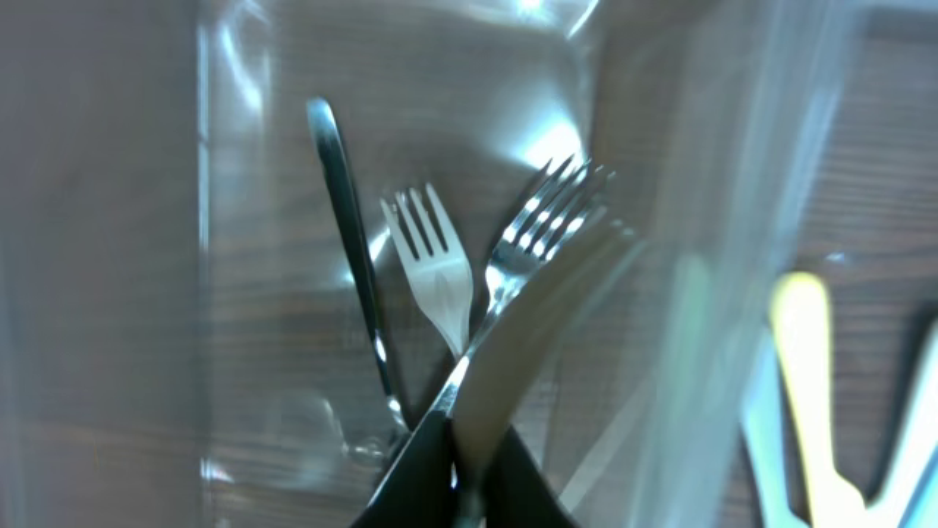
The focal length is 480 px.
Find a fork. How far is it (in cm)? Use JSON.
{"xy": [434, 261], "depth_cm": 20.3}
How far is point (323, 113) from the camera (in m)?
0.193
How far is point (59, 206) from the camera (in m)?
0.204
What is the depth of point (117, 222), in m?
0.205
